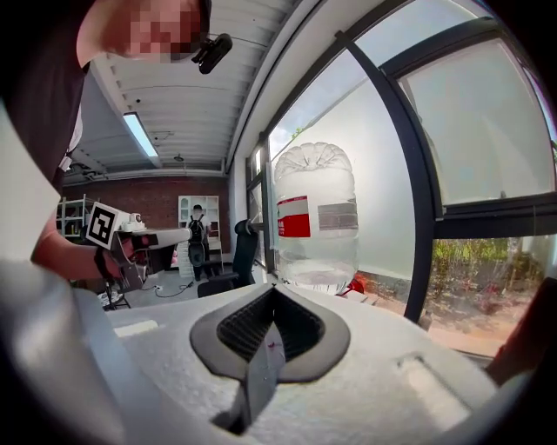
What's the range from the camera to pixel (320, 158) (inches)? 11.8 in
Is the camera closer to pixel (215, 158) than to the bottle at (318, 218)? No
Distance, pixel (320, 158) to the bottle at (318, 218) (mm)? 150 mm
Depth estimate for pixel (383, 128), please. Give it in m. 0.510 m
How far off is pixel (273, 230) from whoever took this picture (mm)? 1843 mm
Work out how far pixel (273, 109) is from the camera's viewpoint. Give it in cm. 140.0 cm
